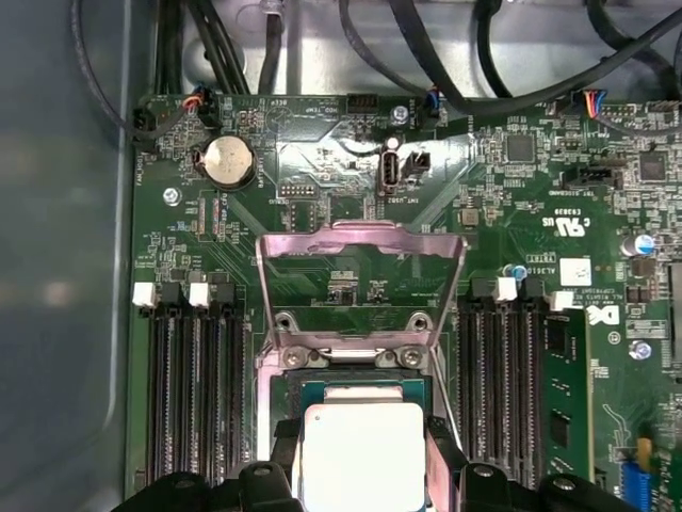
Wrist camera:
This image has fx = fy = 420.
The depth at point [229, 171] is seven inches.
Between point [41, 466] and point [459, 230], the more distant from the lens is point [459, 230].
The camera sees point [38, 338] at a depth of five inches.
The picture puts point [432, 109] at a depth of six inches.
The distance from the camera to point [258, 192] comes out to seven inches.
The distance from the camera to point [159, 182] is seven inches.
The segment joining point [41, 466] and point [229, 171] has a length of five inches.
As the crow flies, point [258, 192] to point [38, 338] is four inches.
